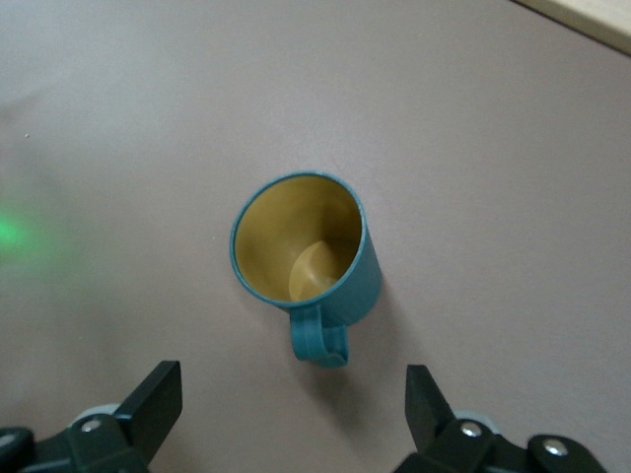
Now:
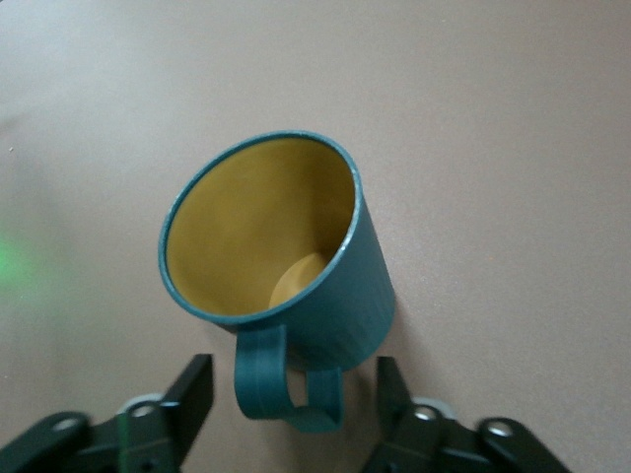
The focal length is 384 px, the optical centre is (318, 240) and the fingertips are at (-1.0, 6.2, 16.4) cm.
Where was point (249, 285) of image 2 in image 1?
[277, 268]
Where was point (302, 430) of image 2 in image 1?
[323, 365]
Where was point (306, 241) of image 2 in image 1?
[315, 235]
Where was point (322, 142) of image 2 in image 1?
[335, 181]
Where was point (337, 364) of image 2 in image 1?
[343, 322]
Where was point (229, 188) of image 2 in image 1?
[267, 206]
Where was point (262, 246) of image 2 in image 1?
[285, 240]
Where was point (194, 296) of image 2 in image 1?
[256, 284]
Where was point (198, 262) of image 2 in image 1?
[250, 257]
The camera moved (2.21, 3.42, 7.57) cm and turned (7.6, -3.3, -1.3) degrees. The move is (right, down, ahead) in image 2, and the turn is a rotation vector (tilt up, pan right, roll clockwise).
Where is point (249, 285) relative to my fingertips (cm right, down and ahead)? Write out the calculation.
Match in image 1: (277, 268)
Lens distortion: small
With the camera's turn undone = (277, 268) rotated by (-7.6, 3.3, 1.3) degrees = (298, 319)
Shift in x = 298 - 249 = 49 px
Pixels from centre = 298 - 318 = -20 px
Depth = (focal length * move right - pixels from centre * move ahead) / shift = (384 * 2.21 - (-20) * 7.57) / 49 = (848.64 - (-151.4)) / 49 = 1000.04 / 49 = 20.4 cm
Right of the camera = (x - centre x) * depth / focal length = (249 - 318) * 20.4 / 384 = -3.7 cm
Down from the camera = (y - centre y) * depth / focal length = (285 - 240) * 20.4 / 384 = 2.4 cm
From the fingertips = (right, down, depth) - fingertips = (-3.7, 2.4, 20.4) - (-1.0, 6.2, 16.4) = (-2.7, -3.8, 4.0) cm
Would closing now pinch that exact spot? no
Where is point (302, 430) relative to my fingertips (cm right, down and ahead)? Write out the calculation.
Match in image 1: (323, 365)
Lens distortion: small
With the camera's turn undone = (323, 365) rotated by (-7.6, 3.3, 1.3) degrees = (342, 425)
Shift in x = 342 - 302 = 40 px
Pixels from centre = 342 - 318 = 24 px
Depth = (focal length * move right - pixels from centre * move ahead) / shift = (384 * 2.21 - 24 * 7.57) / 40 = (848.64 - 181.68) / 40 = 666.96 / 40 = 16.7 cm
Right of the camera = (x - centre x) * depth / focal length = (302 - 318) * 16.7 / 384 = -0.7 cm
Down from the camera = (y - centre y) * depth / focal length = (430 - 240) * 16.7 / 384 = 8.3 cm
From the fingertips = (right, down, depth) - fingertips = (-0.7, 8.3, 16.7) - (-1.0, 6.2, 16.4) = (0.3, 2.1, 0.3) cm
Would closing now pinch that exact spot? no
